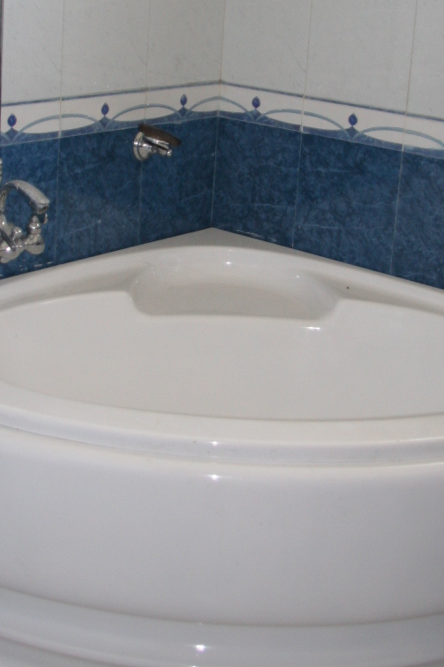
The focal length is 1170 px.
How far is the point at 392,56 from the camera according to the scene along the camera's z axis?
8.84ft

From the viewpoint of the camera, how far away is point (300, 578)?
1904 millimetres

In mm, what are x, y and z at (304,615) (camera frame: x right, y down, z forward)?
(131, 443, 1933)

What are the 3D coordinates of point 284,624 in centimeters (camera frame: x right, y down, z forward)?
(10, 46, 194)

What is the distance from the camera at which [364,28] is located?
2.72 meters

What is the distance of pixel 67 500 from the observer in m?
1.88

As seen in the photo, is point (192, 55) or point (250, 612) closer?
point (250, 612)

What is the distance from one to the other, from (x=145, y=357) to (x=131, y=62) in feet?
2.32

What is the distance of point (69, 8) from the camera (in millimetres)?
2529

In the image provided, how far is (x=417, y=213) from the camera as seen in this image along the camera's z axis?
2.73 meters

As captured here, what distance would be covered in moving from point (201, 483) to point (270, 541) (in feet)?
0.47

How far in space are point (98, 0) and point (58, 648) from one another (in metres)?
1.39

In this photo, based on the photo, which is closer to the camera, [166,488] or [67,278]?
[166,488]

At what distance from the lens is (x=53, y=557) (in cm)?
192

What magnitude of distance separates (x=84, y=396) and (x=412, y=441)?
0.87 meters

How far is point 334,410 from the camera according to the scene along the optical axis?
2623 mm

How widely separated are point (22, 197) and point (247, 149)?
0.71 metres

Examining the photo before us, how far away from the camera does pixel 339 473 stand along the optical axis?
188 cm

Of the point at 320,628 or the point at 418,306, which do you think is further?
the point at 418,306

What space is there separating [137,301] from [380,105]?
2.43 feet

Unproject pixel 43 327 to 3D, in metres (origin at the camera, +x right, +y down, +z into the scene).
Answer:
(-0.37, -0.01, 2.46)
